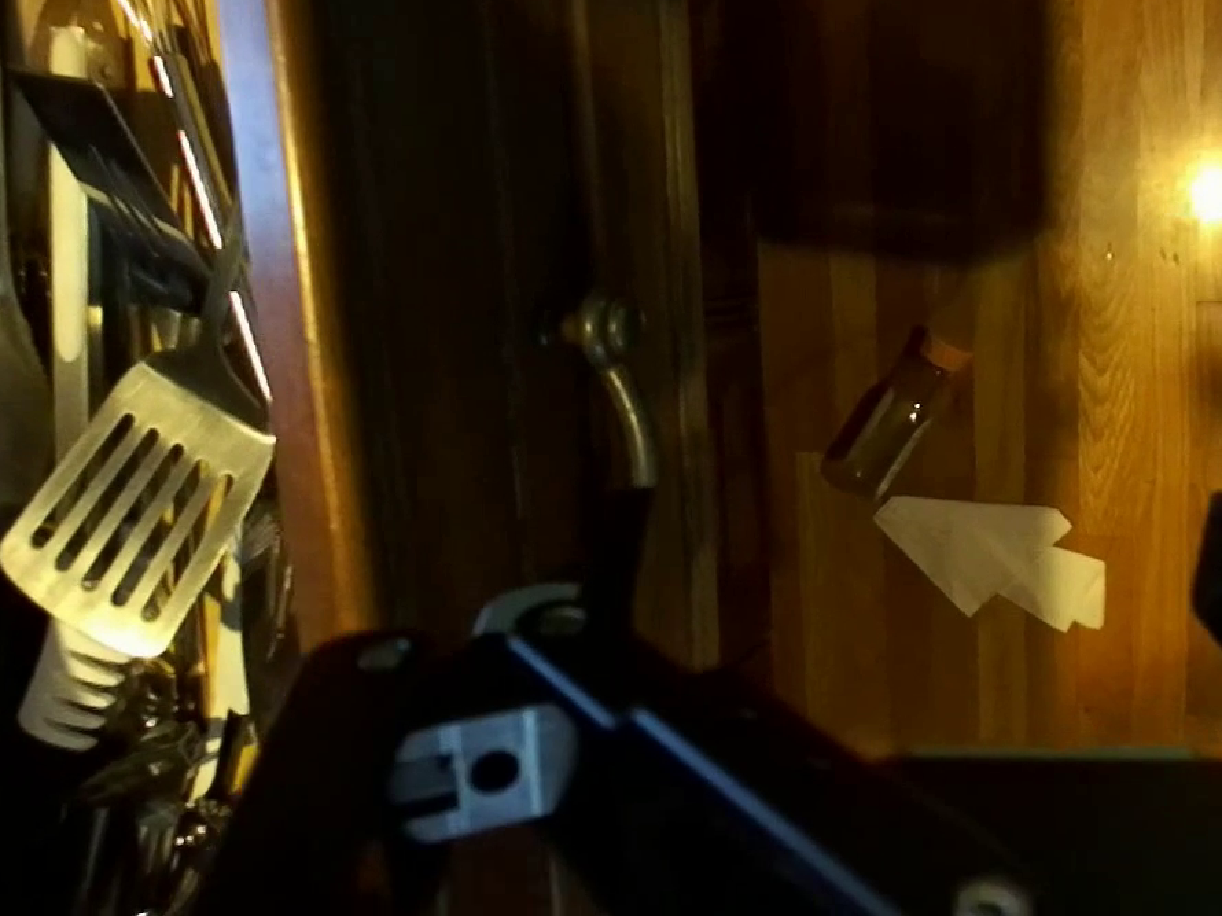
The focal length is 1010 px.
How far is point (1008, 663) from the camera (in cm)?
107.3
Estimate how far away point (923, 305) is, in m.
1.048
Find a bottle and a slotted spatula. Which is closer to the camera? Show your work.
Bottle: at (880, 433), depth ≈ 106.4 cm
Slotted spatula: at (166, 460), depth ≈ 37.6 cm
Compare the depths: 37.6 < 106.4
Closer to the camera: slotted spatula
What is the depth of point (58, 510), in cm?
36.6
